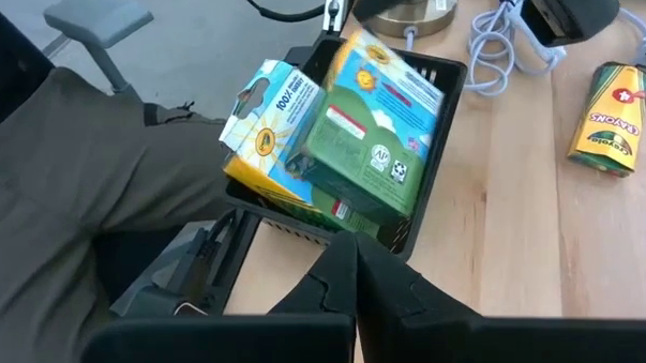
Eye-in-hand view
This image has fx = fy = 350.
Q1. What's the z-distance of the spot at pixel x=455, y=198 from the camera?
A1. The camera is 0.244 m from the spot at pixel x=455, y=198.

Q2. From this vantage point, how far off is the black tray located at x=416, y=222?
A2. Around 0.185 m.

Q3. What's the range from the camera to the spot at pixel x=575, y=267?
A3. Roughly 0.212 m from the viewpoint.

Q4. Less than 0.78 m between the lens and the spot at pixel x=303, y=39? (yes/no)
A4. No.

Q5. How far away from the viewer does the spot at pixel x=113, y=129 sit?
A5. Somewhere near 0.554 m.

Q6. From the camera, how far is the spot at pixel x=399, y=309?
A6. 0.061 m from the camera.

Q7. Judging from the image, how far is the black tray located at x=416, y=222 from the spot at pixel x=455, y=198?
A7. Best guess: 0.074 m.

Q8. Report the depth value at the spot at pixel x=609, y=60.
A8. Estimated at 0.303 m.

